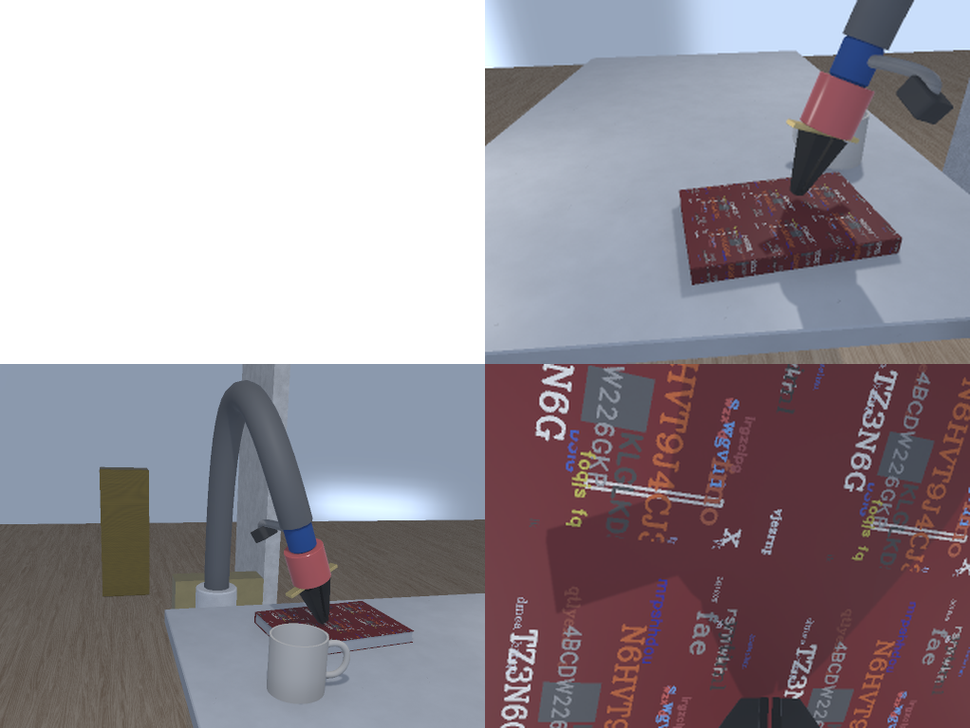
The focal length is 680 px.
The book located at (751, 548) — depth? Answer in a sentence.
It's about 0.165 m away.
At what distance from the camera does pixel (958, 600) appear? Answer in a sentence.
It's about 0.192 m away.
Report the depth value at pixel (937, 461). Tell me briefly.
Maybe 0.174 m.
How far off is pixel (838, 684) from whoever took this picture? Answer in a sentence.
It's about 0.189 m away.
how far away is pixel (842, 593) from the camera in this shot
Tell me briefly.
0.179 m or so.
Guess how far pixel (895, 567) is from the lens. Tell me briefly.
Approximately 0.181 m.
I need the actual distance from pixel (958, 600) to the book located at (751, 548), not the on-screen one. Tell me briefly.
Around 0.068 m, point to point.
